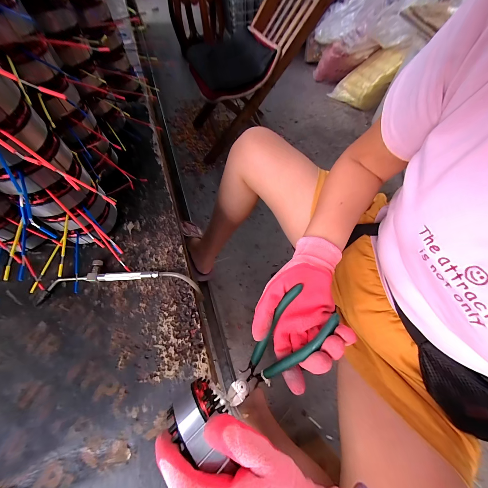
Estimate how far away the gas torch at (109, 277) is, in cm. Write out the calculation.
Opposite edges: (36, 302), (201, 294)
Actual size parallel to the image plane ≈ 24.9 cm
Apparent size = √((201 - 36)² + (302 - 294)²) = 165 px
Focal length ≈ 210 px
Distance from the camera = focal length × actual size / apparent size = 210 × 24.9 / 165 = 31.7 cm
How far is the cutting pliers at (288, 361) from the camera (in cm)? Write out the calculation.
Opposite edges: (230, 405), (338, 314)
Actual size parallel to the image plane ≈ 15.5 cm
Apparent size = √((338 - 230)² + (405 - 314)²) = 141 px
Distance from the camera = focal length × actual size / apparent size = 210 × 15.5 / 141 = 23.1 cm
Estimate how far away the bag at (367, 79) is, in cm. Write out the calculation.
Opposite edges: (402, 48), (349, 105)
Actual size parallel to the image plane ≈ 44.6 cm
Apparent size = √((402 - 349)² + (105 - 48)²) = 78 px
Distance from the camera = focal length × actual size / apparent size = 210 × 44.6 / 78 = 120.1 cm
